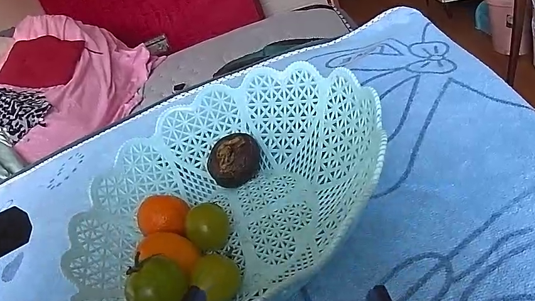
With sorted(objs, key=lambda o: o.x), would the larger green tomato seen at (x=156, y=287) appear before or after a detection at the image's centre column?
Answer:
before
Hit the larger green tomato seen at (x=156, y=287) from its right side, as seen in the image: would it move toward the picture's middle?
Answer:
no
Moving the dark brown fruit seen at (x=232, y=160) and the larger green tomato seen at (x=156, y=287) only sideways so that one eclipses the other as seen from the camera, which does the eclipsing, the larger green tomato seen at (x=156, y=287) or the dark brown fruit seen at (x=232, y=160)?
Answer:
the larger green tomato
